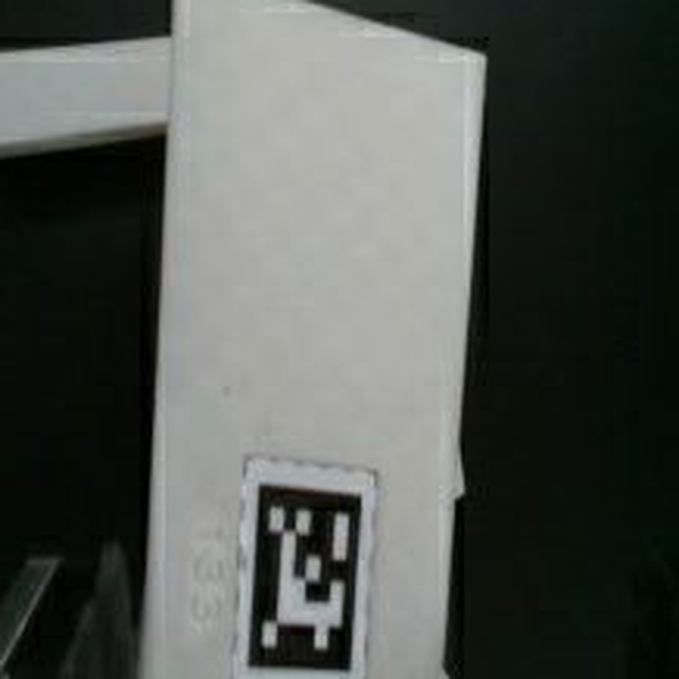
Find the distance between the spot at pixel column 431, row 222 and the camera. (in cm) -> 9.8 cm.
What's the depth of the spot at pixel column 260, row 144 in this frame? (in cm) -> 8.8 cm.
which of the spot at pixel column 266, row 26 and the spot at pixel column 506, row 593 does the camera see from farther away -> The spot at pixel column 506, row 593.
